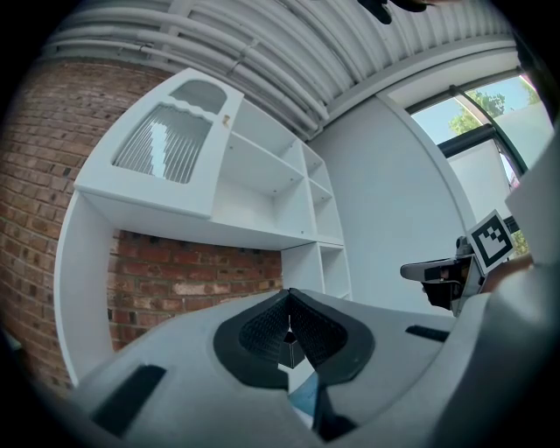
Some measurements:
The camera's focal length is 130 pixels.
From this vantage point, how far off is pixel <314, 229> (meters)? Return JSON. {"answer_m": 0.536}
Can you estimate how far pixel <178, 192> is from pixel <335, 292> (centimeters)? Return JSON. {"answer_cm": 80.1}
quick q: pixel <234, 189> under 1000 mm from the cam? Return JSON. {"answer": true}
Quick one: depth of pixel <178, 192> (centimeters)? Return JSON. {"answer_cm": 21.3}
